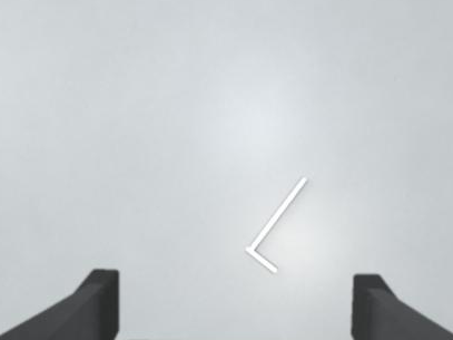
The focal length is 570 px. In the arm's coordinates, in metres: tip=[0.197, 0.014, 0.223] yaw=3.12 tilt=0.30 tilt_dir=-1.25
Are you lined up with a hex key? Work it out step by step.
Hex key: pixel (271, 225)
Going straight down, the gripper lands at: (272, 275)
Offset right in the picture ~ -0.002 m
Offset up in the picture ~ 0.032 m
Picture right, in the arm's axes = (cos(yaw), sin(yaw)) = (cos(3.12), sin(3.12)) = (-1.000, 0.022)
Picture up, in the arm's axes = (-sin(yaw), cos(yaw)) = (-0.022, -1.000)
Move = offset right * picture right + offset up * picture up = -0.002 * (-1.000, 0.022) + 0.032 * (-0.022, -1.000) = (0.001, -0.032) m
Target = tip + move = (0.197, 0.014) + (0.001, -0.032) = (0.198, -0.018) m
Length of the move = sqrt(0.001**2 + (-0.032)**2) = 0.032 m
Lined up (within 0.02 m)? 0.032 >= 0.02, so no
